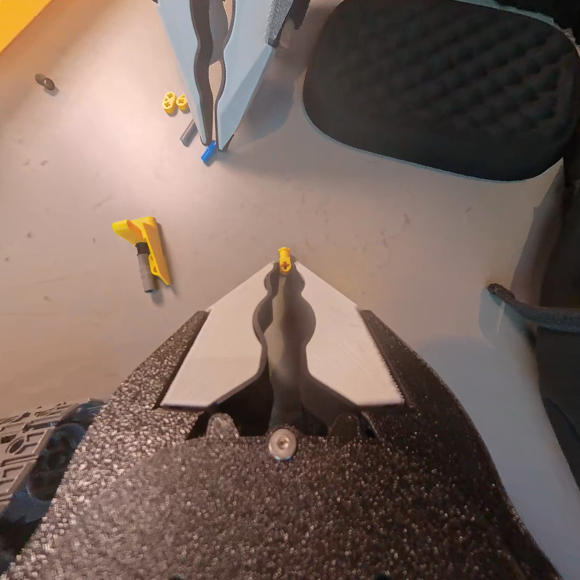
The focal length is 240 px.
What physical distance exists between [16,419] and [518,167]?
1.002 feet

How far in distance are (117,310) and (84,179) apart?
98 millimetres

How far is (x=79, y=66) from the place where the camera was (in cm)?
18.8

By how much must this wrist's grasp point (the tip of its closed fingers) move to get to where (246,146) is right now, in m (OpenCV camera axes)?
(-0.031, -0.089, 0.021)

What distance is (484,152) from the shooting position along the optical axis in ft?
0.506

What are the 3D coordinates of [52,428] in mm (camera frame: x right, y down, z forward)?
(-96, 56, 98)

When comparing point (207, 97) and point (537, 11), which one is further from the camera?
point (537, 11)

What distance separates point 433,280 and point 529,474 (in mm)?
114

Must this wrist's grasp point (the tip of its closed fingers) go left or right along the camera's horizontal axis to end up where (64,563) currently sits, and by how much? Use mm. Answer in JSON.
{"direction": "left", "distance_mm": 35}

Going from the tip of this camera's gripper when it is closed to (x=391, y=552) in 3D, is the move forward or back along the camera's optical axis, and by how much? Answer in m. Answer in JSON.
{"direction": "back", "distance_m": 0.114}

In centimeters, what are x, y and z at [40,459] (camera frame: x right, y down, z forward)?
(-10.2, 6.9, 10.0)

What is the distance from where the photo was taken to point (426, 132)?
0.507 ft

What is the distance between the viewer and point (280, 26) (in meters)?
0.122

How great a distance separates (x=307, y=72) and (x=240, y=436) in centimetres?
22.1

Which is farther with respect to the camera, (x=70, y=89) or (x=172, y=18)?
(x=70, y=89)

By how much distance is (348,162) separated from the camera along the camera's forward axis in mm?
171

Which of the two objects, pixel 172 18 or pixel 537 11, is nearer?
pixel 172 18

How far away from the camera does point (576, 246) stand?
0.138m

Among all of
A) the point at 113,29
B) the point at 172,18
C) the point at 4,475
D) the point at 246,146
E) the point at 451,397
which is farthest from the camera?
the point at 113,29

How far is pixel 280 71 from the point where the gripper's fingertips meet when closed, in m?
0.157

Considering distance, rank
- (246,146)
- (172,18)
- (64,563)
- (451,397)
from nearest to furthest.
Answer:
1. (64,563)
2. (451,397)
3. (172,18)
4. (246,146)

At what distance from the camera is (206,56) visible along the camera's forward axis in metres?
0.140

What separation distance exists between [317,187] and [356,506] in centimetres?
16.5

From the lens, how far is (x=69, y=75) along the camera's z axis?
18.6cm

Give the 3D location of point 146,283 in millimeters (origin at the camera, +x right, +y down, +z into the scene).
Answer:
(-86, -4, 146)

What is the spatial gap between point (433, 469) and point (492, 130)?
196 millimetres

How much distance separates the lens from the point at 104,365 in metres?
0.143
